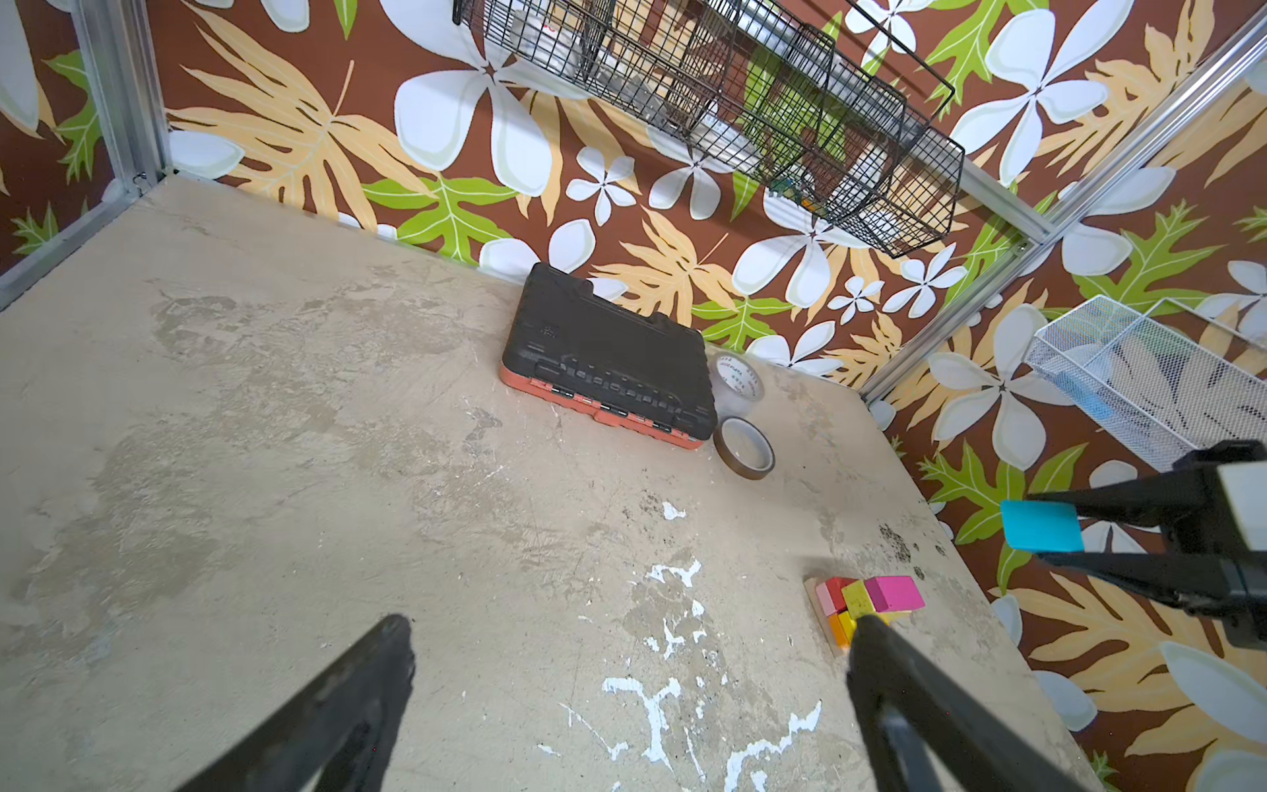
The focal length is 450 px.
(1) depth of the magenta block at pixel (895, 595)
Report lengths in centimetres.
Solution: Approximately 43.3 centimetres.
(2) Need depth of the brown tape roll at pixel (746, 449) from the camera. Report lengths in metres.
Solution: Looks like 0.632 metres.
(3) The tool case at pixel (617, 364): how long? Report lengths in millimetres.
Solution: Estimated 257 millimetres.
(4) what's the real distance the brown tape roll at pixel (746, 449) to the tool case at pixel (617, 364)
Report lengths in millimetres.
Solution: roughly 235 millimetres
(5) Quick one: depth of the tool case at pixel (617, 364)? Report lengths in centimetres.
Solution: Maybe 52.3 centimetres.
